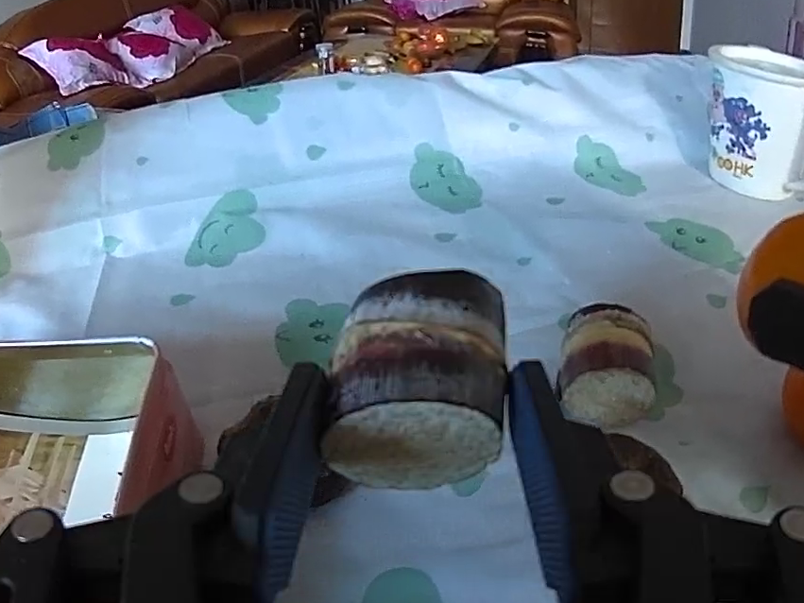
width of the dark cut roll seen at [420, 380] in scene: 3.5 cm
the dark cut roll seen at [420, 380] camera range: 10.4 cm
